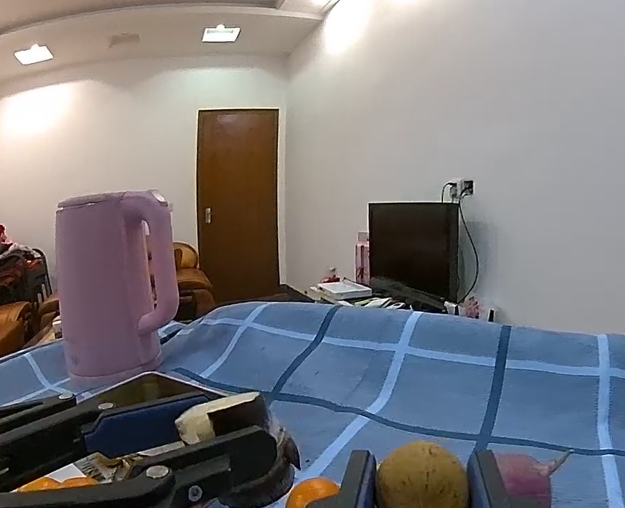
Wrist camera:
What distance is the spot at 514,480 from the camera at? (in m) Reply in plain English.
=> The z-distance from the camera to the spot at 514,480 is 0.18 metres.
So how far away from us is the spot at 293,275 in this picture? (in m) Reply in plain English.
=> From where the picture was taken, the spot at 293,275 is about 4.44 metres away.
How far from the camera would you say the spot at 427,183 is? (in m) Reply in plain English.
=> The distance between the camera and the spot at 427,183 comes out to 2.19 metres.
